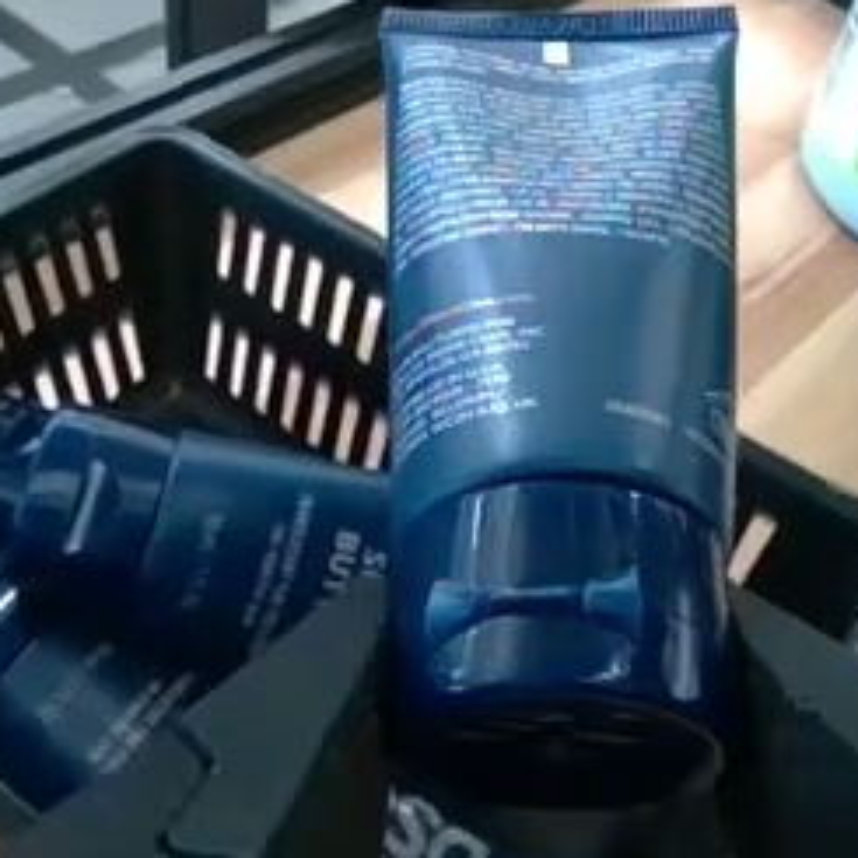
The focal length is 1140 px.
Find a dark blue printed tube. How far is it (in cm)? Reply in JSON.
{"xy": [562, 113], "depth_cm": 10.4}
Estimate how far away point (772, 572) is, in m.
0.176
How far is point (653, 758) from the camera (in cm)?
9.3
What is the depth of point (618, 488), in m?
0.092
